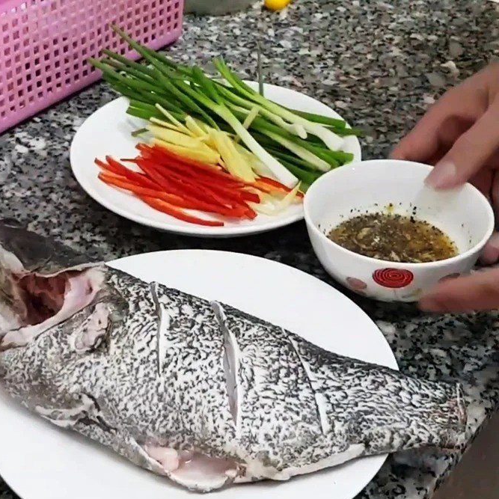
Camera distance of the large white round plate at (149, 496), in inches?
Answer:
Estimated at 24.6 in.
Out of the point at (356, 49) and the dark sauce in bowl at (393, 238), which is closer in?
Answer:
Should be the dark sauce in bowl at (393, 238).
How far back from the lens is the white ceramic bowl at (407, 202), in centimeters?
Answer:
Around 80.3 cm.
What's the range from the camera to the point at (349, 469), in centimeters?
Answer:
The point at (349, 469) sits about 63.2 cm away.
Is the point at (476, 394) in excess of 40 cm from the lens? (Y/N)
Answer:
Y.
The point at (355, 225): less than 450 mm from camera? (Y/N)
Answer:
N.
